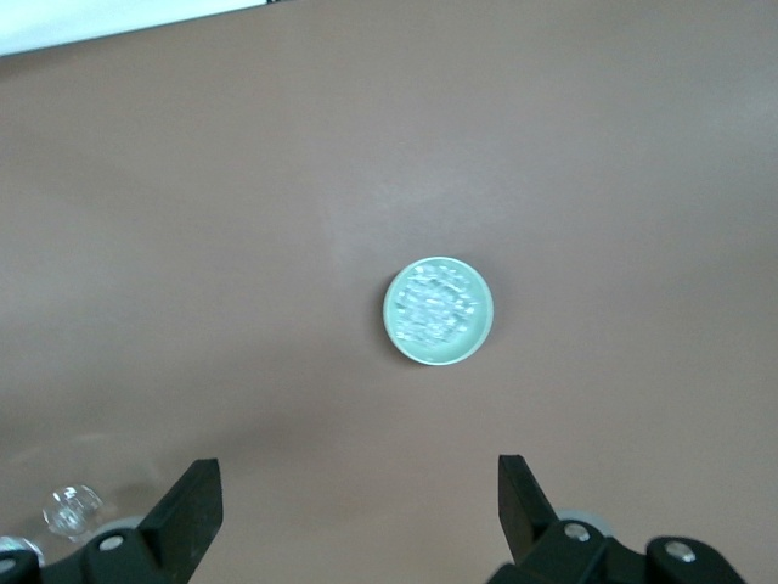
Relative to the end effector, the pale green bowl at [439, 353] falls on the right.
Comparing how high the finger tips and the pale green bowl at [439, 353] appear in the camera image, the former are lower.
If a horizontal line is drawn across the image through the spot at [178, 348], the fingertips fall below it.
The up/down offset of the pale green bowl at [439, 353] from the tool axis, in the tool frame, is 7 cm down.
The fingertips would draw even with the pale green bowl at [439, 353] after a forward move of 43 cm.
